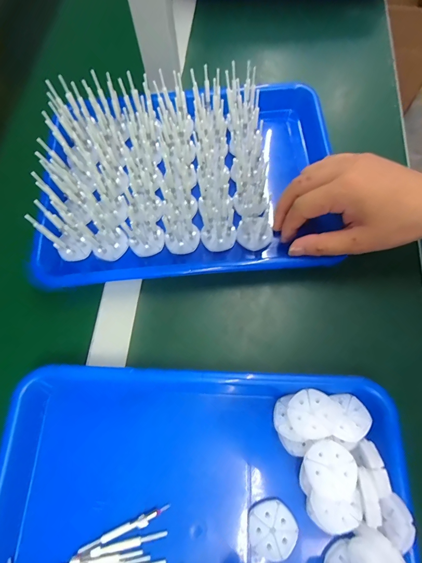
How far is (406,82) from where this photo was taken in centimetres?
100.2

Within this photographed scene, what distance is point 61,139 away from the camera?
344 mm

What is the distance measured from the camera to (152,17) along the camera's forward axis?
346 millimetres

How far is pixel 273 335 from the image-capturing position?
0.331m

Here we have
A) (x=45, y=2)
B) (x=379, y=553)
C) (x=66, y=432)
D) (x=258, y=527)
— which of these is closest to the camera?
(x=379, y=553)

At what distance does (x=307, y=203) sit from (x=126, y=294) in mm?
203

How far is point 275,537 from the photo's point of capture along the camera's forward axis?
0.245 metres

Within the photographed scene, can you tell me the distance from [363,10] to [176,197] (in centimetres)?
41.7

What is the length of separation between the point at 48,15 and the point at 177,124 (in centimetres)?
54.8

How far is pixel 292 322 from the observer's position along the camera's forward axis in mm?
330

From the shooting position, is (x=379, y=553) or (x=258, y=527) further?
(x=258, y=527)

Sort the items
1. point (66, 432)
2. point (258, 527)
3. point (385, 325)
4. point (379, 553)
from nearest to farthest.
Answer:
point (379, 553), point (258, 527), point (66, 432), point (385, 325)

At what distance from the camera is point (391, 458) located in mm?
251

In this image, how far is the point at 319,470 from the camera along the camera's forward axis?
24.0cm

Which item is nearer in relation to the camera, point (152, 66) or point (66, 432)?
point (66, 432)

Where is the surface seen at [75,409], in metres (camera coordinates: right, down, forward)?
(-0.123, 0.116, 0.283)

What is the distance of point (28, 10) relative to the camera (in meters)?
0.631

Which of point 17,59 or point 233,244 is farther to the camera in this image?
point 17,59

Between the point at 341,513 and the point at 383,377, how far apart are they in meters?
0.122

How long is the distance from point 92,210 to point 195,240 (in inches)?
4.64

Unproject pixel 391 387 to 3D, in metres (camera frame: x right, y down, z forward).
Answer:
(0.169, 0.099, 0.291)

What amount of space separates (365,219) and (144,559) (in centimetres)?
33.5

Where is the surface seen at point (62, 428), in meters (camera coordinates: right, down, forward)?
(-0.134, 0.133, 0.282)
